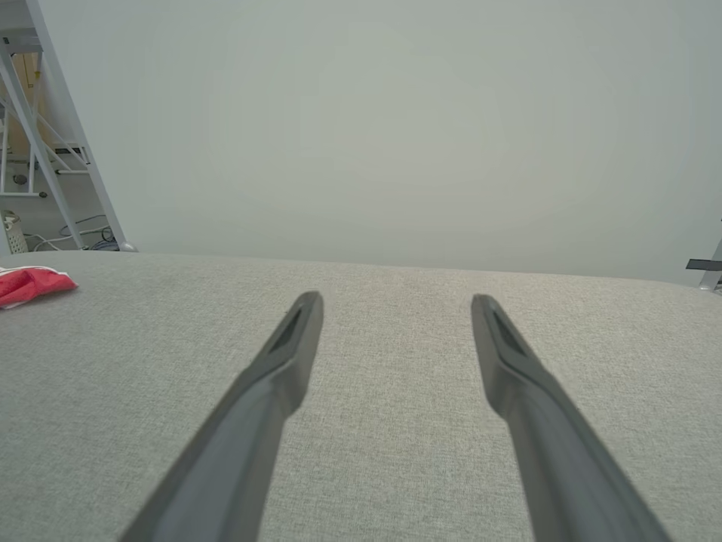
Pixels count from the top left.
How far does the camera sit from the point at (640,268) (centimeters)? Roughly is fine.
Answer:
~62 centimeters
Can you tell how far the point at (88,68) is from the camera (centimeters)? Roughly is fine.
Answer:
~66 centimeters
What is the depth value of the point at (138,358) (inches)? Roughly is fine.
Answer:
~13 inches
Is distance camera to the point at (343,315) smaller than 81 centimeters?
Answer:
yes
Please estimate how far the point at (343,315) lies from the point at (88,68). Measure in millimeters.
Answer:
~676 millimeters
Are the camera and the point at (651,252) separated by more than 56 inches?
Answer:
no
